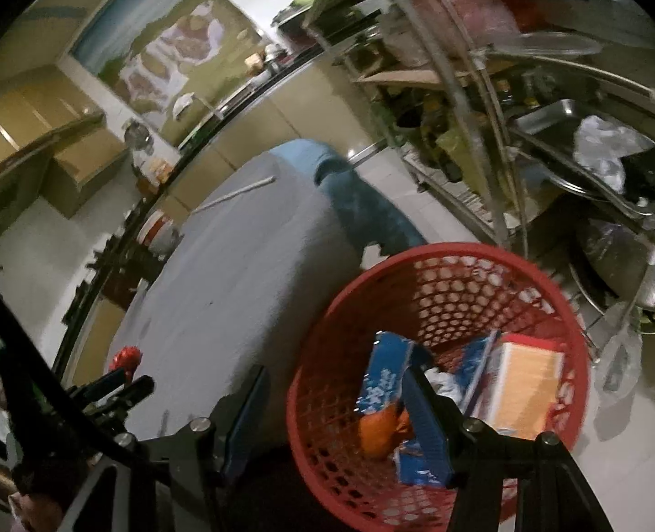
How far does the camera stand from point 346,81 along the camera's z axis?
138.0 centimetres

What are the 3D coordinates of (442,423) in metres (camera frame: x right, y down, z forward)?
(0.036, 0.048, 0.072)

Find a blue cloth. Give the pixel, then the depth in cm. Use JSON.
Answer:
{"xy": [365, 207], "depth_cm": 36.4}

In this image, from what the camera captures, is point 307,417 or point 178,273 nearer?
point 307,417

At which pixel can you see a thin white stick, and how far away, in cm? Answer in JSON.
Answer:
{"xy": [233, 193], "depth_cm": 61.5}

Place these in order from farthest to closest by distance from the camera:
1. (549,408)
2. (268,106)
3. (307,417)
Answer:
(268,106) > (307,417) > (549,408)

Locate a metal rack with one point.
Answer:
[557,125]

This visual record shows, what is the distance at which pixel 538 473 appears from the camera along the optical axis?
4.4 cm

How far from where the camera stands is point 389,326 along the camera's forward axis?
296 millimetres

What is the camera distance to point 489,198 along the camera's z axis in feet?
1.741

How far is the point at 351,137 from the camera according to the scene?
159.7 cm

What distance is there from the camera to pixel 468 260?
225mm

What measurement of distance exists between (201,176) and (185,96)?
0.683 meters

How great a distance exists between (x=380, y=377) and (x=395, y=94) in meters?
1.424

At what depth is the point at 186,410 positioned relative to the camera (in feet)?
0.775

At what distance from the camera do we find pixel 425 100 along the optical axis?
66.7 centimetres

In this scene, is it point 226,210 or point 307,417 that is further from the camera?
point 226,210

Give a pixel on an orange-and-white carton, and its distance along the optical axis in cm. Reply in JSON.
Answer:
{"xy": [525, 385], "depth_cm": 13.6}

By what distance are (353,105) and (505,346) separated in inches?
65.50

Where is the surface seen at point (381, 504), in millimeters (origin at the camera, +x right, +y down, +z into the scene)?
(40, 175, 150)

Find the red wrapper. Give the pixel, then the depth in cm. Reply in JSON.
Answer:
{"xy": [125, 356], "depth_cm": 40.4}

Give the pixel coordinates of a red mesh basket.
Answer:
(466, 266)

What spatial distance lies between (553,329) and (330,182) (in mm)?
290
